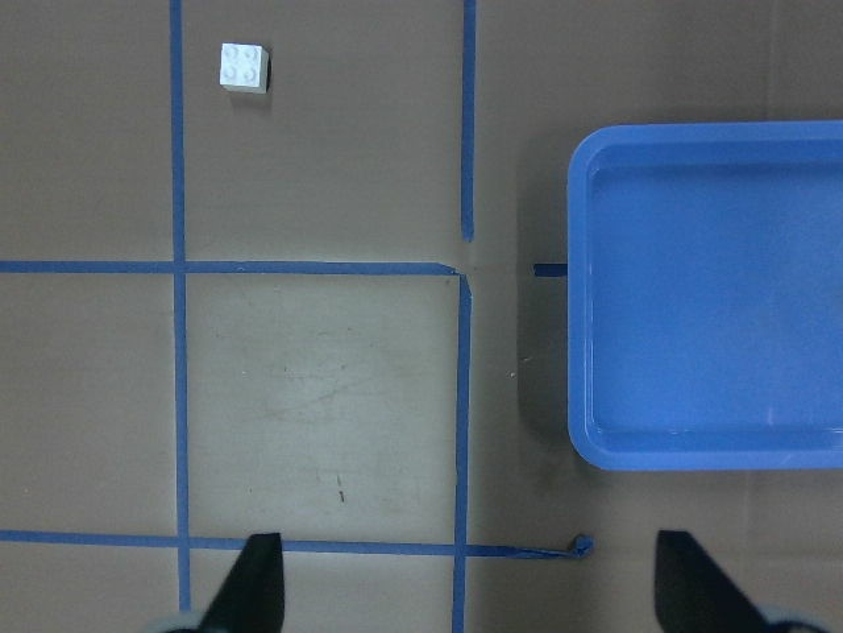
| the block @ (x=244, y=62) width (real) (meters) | 0.036 |
